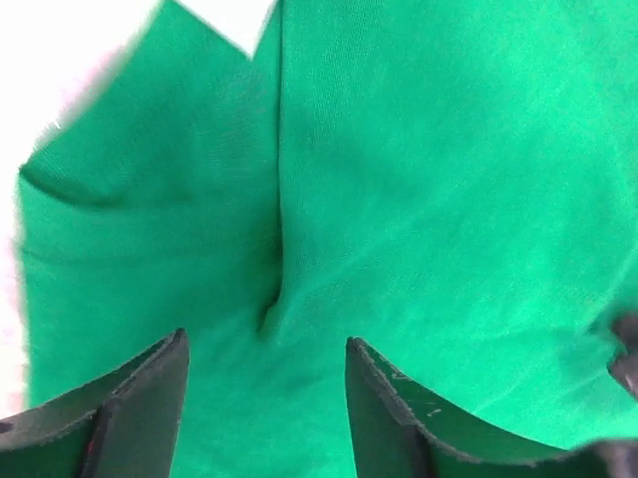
Suppose the image is mirrored across its vertical midline. Is the green t-shirt at column 433, row 177 then right or left of centre?
Answer: left
Assuming x increases rightward, does the green t-shirt at column 433, row 177 have a larger x-coordinate than the image's centre pixel?
Answer: yes
